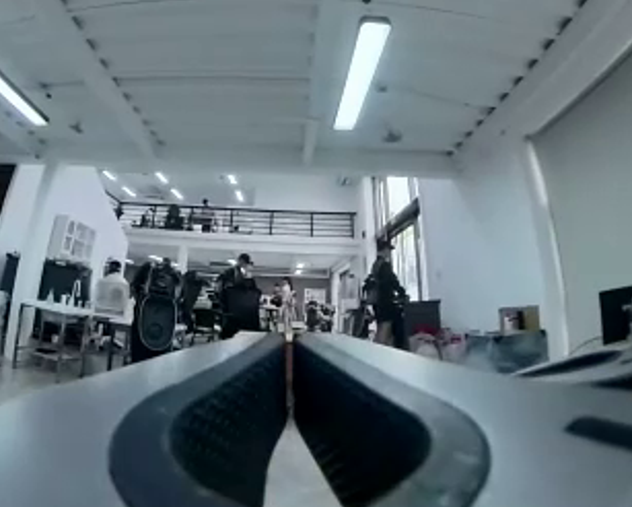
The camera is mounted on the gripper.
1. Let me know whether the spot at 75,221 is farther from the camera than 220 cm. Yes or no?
yes
